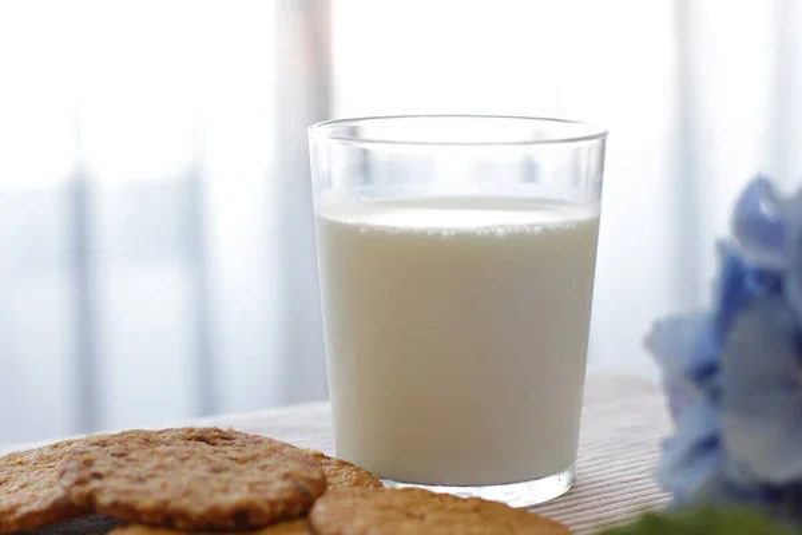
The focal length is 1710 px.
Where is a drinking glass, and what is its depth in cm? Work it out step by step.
Location: (459, 296)
Edges: (448, 117), (469, 494)
Size in the image = √((469 − 448)² + (494 − 117)²) = 378 px
Actual size ≈ 10.6 cm
Distance from the camera = focal length × actual size / size in the image = 1710 × 10.6 / 378 = 48.0 cm
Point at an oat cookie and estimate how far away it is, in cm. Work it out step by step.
Location: (193, 479)
Edges: (62, 474), (324, 484)
Size in the image = √((324 − 62)² + (484 − 474)²) = 262 px
Actual size ≈ 6.7 cm
Distance from the camera = focal length × actual size / size in the image = 1710 × 6.7 / 262 = 43.7 cm
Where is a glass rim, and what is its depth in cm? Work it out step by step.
Location: (332, 125)
Edges: (308, 130), (607, 133)
Size in the image = √((607 − 308)² + (133 − 130)²) = 299 px
Actual size ≈ 8.7 cm
Distance from the camera = focal length × actual size / size in the image = 1710 × 8.7 / 299 = 49.8 cm
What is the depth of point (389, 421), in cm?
48.4
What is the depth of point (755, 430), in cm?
38.9
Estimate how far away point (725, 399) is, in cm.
39.4
